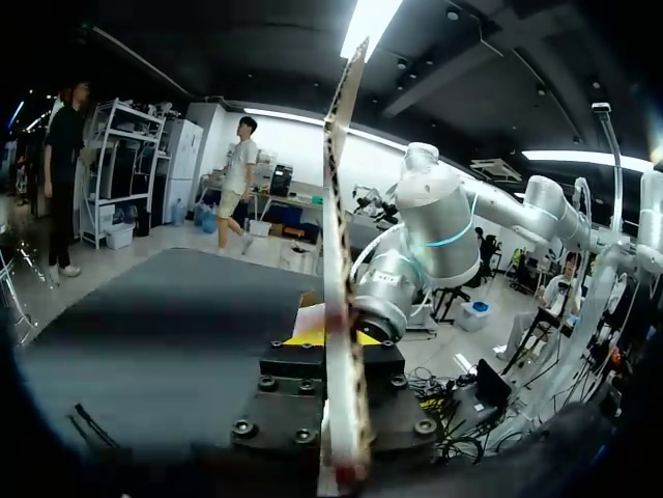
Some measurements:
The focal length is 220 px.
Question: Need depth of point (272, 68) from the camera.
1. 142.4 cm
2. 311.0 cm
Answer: 2.

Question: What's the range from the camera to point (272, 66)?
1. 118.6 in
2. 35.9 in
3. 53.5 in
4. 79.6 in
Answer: 1.

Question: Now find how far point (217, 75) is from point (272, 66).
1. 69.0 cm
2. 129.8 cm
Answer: 2.

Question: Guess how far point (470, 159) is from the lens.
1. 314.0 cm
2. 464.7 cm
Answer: 2.

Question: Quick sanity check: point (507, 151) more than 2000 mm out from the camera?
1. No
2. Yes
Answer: 2.

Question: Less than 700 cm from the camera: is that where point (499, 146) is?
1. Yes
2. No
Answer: 1.

